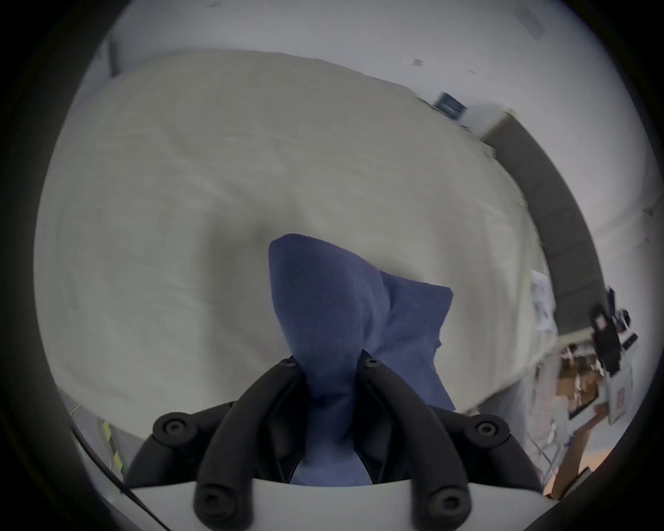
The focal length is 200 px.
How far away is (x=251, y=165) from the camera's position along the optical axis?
23.0 centimetres

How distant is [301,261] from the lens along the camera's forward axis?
11.6 centimetres

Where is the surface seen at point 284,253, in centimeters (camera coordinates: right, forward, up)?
(-3.0, 12.0, 0.8)

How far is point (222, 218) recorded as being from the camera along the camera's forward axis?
198mm

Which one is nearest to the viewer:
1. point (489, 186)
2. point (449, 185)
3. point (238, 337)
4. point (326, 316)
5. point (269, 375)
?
point (269, 375)

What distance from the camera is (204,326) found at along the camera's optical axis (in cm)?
16.0

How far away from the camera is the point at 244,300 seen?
0.18 m

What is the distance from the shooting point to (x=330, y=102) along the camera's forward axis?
353 millimetres

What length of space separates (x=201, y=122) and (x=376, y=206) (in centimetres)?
33.4

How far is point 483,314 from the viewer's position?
30.1 cm

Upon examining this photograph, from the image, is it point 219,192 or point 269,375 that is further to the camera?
point 219,192

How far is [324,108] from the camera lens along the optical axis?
334 mm

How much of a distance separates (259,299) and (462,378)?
328 millimetres

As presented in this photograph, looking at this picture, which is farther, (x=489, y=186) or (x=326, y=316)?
(x=489, y=186)

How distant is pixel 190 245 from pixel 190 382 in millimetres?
143

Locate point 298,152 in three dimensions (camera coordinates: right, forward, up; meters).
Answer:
(-0.052, 0.263, 0.173)

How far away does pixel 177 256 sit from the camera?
16.8cm

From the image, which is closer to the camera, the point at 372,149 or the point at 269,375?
the point at 269,375

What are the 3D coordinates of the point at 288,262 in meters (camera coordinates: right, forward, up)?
(-0.027, 0.117, 0.002)

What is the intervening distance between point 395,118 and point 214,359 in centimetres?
64.5

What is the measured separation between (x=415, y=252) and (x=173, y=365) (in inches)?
13.33

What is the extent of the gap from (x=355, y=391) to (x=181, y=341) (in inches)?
6.76

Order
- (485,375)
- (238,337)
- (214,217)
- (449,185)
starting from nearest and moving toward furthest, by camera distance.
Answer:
(238,337) < (214,217) < (485,375) < (449,185)
